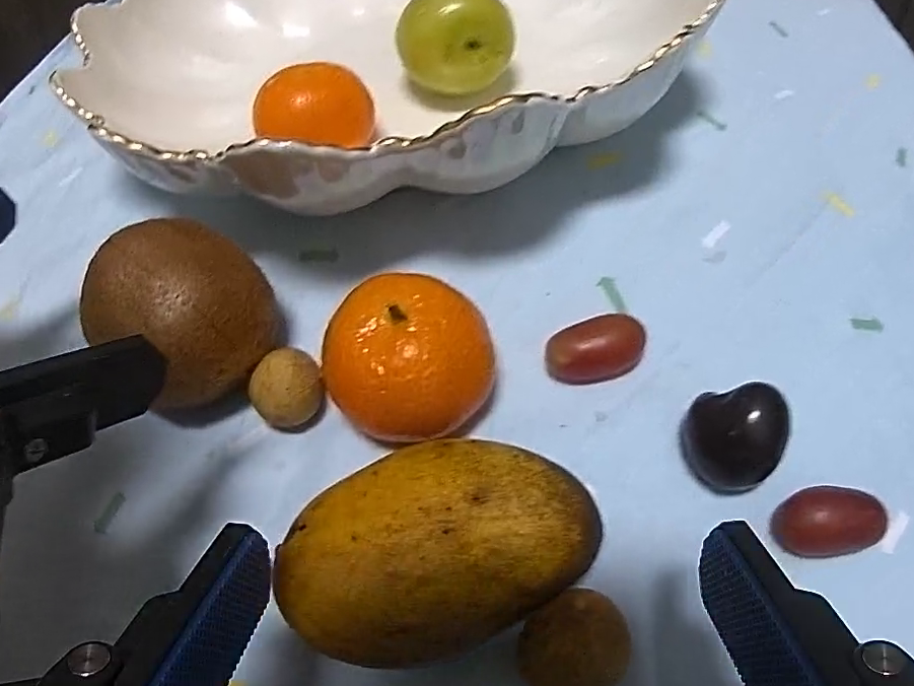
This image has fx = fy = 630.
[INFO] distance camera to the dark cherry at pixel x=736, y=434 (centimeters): 14.7
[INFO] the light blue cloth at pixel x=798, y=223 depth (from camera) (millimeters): 210
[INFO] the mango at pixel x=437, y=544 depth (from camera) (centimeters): 12.6
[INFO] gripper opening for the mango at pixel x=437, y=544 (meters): 0.047
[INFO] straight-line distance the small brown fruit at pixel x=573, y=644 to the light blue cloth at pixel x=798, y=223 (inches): 6.8
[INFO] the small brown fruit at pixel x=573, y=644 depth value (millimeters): 123
